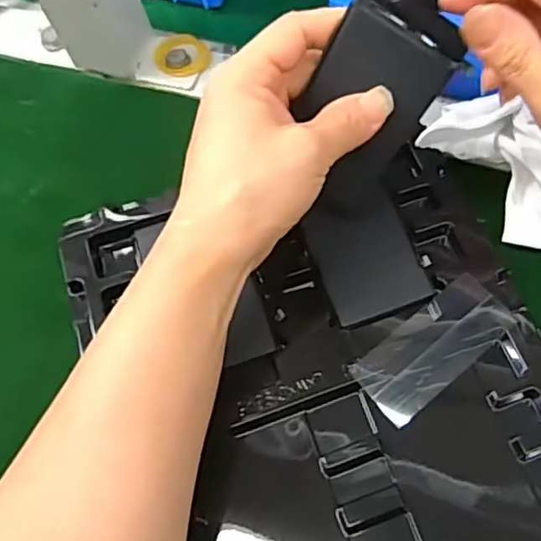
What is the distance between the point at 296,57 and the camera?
10.81 inches

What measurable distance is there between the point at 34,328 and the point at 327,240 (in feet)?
0.540

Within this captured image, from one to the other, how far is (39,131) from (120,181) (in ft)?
0.206

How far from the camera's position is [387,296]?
318mm

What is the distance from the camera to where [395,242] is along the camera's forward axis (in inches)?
13.05

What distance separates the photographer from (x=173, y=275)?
9.95 inches

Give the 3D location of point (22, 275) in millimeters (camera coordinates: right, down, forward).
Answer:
(-136, 4, 370)

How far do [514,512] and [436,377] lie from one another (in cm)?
7.1

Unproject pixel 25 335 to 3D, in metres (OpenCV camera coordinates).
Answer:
(-0.128, 0.036, 0.349)

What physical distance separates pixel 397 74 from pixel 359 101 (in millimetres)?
21

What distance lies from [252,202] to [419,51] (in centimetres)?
10.2

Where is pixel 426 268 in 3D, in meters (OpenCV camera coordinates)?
(0.086, -0.001, 0.320)

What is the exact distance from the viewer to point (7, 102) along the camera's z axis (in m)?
0.425

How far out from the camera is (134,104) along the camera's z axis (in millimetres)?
421

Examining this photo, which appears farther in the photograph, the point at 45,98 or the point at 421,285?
the point at 45,98

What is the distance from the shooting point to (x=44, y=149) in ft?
1.344

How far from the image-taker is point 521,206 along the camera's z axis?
1.062 feet

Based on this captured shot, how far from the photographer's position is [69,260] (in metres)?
0.345

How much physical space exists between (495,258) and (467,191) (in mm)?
47
